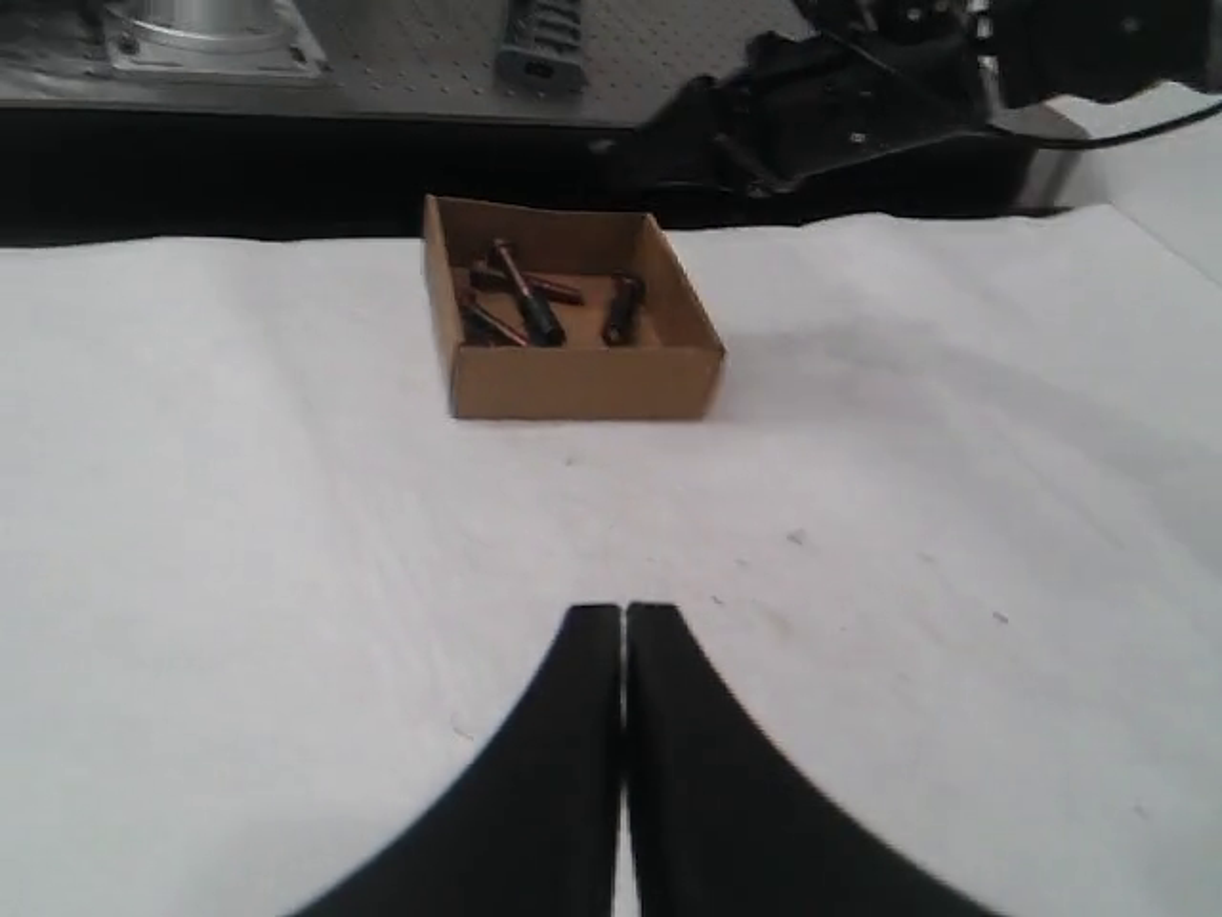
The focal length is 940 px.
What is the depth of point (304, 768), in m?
0.345
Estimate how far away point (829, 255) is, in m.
0.742
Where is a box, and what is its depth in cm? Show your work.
Location: (583, 383)
Edges: (432, 307), (701, 307)
Apparent size = 701 - 432 = 269 px
Real size: about 15.4 cm
Depth = focal length * real size / apparent size = 940 * 15.4 / 269 = 53.8 cm
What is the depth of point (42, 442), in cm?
43.2
